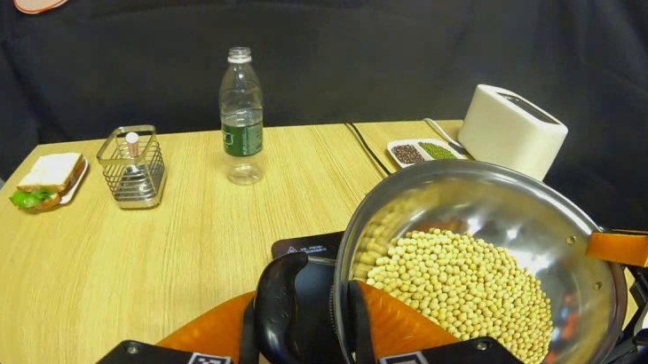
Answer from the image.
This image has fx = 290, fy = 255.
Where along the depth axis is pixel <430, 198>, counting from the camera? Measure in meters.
About 0.240 meters

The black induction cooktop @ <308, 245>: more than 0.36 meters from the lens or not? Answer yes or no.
No

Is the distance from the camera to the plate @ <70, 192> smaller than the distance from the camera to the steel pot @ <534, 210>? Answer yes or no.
No

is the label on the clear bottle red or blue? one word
Green

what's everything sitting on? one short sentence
Everything is on a light wood-grain tabletop.

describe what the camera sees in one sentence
Orange-and-black grippers hold a metal pot of pale yellow beans over a table with a sandwich, a wire basket, a plastic bottle, a divided dish and a white toaster.

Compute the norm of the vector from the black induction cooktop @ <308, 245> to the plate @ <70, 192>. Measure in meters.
About 0.407 meters

